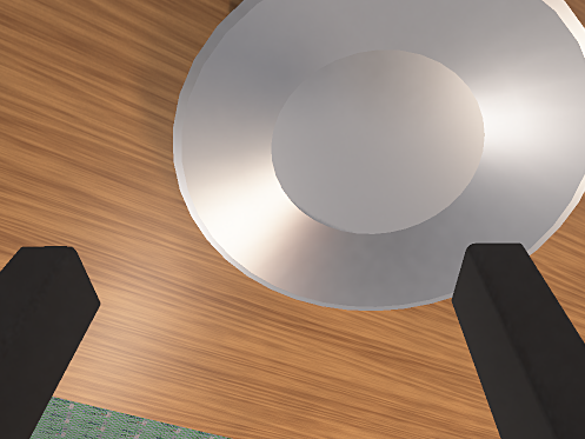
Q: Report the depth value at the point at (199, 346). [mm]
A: Its depth is about 261 mm.
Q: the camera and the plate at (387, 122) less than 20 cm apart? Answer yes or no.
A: yes
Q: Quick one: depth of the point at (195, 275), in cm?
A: I'd say 21.8 cm.
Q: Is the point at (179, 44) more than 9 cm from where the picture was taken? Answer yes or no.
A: yes
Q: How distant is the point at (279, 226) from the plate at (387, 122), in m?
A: roughly 0.064 m
